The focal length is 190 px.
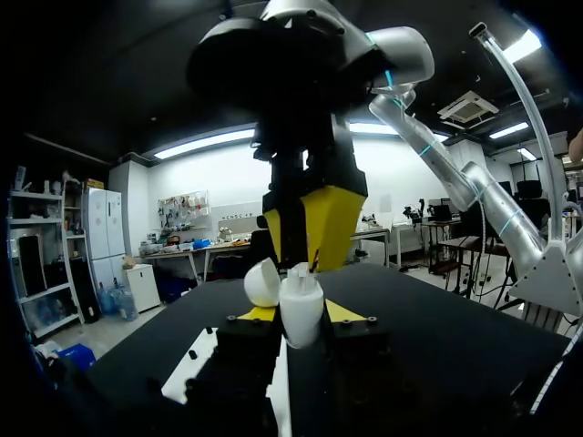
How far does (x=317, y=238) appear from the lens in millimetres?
82

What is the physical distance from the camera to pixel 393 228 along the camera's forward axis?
2.74 metres

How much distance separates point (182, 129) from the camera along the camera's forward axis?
8.346ft

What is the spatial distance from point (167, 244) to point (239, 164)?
6.373 ft

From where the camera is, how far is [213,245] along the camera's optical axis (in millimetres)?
2658

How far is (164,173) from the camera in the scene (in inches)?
116.32

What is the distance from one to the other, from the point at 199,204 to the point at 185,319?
312.6 cm

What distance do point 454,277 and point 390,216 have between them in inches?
52.97

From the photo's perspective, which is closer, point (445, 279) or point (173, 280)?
point (445, 279)

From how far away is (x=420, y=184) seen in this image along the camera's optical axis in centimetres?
327.0

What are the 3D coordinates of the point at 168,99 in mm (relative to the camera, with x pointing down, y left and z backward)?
(-2111, 2212, -1982)

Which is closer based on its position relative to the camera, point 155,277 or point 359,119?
point 155,277

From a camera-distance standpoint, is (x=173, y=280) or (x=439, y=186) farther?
(x=439, y=186)

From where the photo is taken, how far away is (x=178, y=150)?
2.60 meters

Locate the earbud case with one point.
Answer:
[301, 313]

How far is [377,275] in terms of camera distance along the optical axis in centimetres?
54.9

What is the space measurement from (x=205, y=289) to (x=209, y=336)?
36.0 cm

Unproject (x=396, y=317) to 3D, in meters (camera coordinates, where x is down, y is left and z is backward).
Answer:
(0.158, -0.165, -0.292)
